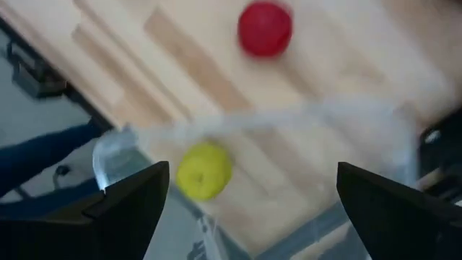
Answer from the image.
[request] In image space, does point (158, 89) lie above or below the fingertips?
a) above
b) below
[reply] a
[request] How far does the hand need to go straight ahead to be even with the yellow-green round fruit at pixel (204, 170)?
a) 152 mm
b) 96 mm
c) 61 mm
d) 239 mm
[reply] a
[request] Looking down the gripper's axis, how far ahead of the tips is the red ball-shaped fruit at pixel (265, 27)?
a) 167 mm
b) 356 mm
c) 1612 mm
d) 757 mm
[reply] a
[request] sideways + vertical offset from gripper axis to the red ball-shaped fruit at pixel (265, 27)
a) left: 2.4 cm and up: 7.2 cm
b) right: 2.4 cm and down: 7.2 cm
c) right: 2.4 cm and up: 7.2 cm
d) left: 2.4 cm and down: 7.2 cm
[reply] c
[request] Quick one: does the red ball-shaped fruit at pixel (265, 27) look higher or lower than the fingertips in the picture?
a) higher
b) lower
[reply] a
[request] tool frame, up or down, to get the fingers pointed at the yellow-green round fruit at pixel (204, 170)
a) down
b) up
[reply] a
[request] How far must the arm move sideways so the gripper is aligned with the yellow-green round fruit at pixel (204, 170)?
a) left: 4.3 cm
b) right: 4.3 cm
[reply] a
